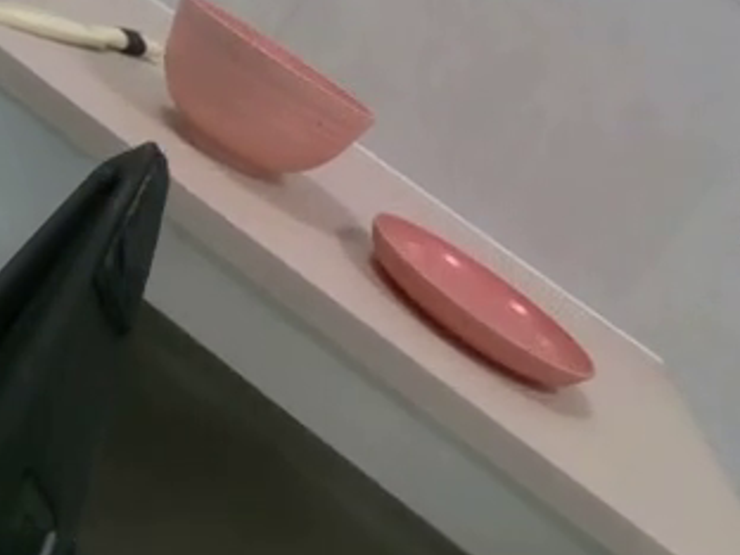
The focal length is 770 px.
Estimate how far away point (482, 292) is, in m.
0.549
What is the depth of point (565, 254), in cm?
92.1
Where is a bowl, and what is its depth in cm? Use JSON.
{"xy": [271, 115], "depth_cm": 44.1}
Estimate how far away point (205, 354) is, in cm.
38.3
